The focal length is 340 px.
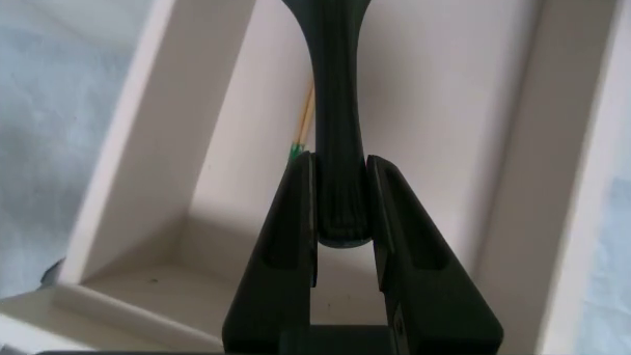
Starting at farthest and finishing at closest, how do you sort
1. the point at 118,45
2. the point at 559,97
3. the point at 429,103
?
the point at 118,45, the point at 429,103, the point at 559,97

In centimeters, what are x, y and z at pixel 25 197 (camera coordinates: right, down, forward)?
(-74.8, 5.2, 87.0)

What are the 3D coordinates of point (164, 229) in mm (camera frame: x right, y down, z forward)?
(-156, 54, 350)

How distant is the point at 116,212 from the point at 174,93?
115 millimetres

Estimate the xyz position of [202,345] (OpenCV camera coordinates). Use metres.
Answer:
(-0.080, 0.118, 0.240)

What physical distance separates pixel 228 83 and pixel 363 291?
0.282 m

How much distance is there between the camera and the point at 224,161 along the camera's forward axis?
0.397 metres

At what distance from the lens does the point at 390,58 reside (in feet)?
1.294

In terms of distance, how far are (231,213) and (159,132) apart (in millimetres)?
128

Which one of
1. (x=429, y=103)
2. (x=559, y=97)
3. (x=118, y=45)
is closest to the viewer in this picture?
(x=559, y=97)

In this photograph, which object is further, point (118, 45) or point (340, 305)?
point (118, 45)

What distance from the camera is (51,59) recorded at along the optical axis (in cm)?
89.6

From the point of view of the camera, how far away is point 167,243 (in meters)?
0.362

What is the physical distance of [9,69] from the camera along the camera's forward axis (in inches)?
35.65

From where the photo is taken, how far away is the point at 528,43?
360mm

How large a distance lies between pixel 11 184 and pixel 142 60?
0.893m

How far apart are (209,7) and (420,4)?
24.3 cm

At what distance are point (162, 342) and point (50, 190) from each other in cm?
84.5

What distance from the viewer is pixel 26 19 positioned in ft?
2.153

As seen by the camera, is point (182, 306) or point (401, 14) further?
point (401, 14)

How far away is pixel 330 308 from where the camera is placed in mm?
358

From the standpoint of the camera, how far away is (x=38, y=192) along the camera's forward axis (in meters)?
0.866

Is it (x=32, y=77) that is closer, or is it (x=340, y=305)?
(x=340, y=305)
